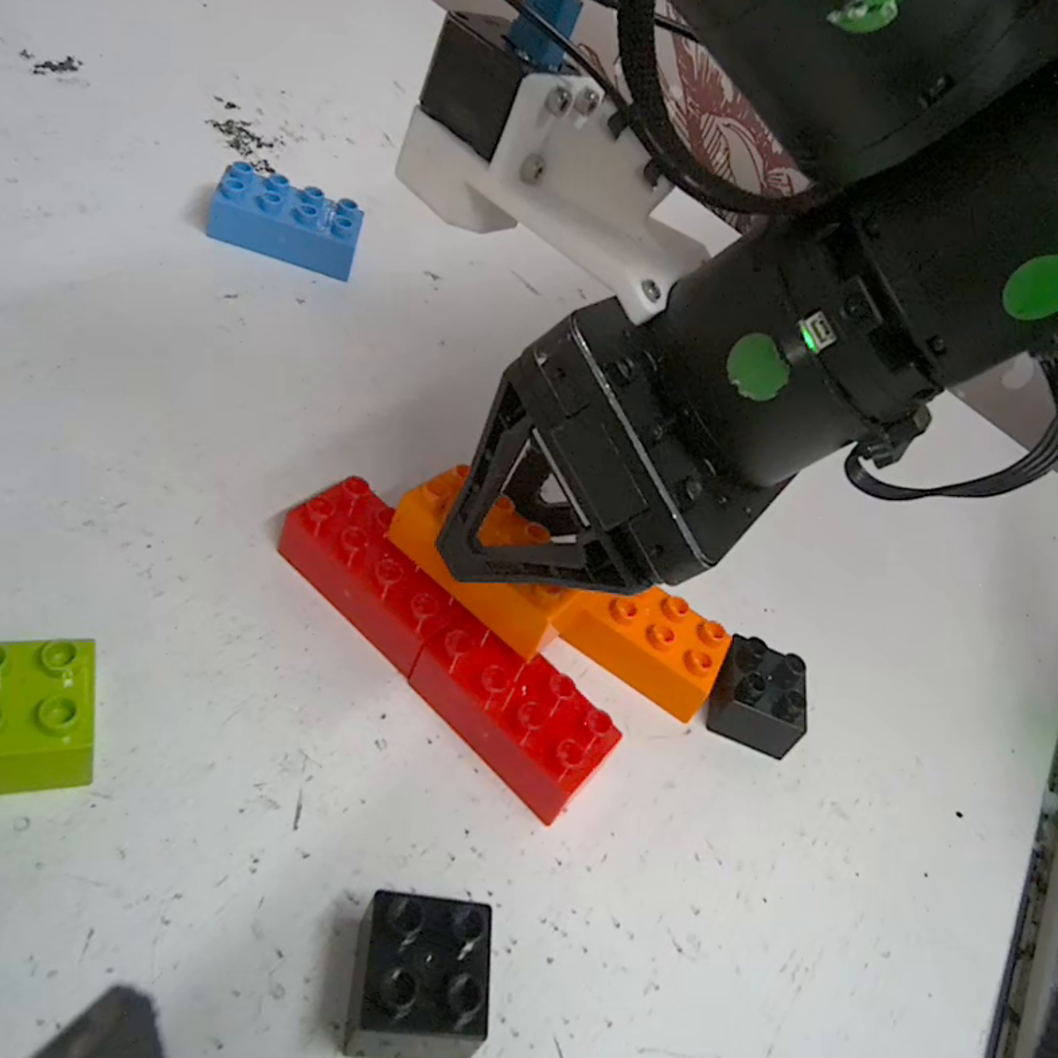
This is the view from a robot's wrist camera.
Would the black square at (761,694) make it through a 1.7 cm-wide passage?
no
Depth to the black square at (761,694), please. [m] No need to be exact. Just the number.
0.33
